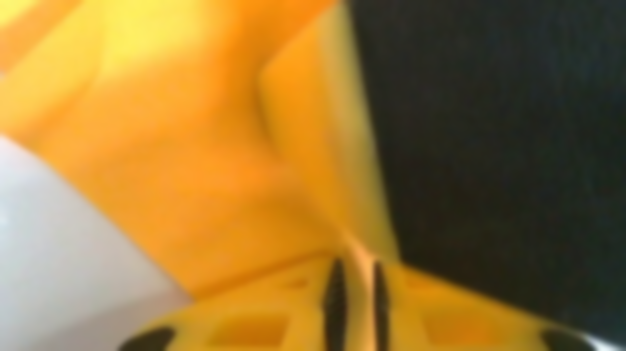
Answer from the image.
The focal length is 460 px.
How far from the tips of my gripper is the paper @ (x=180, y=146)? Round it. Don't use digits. four centimetres
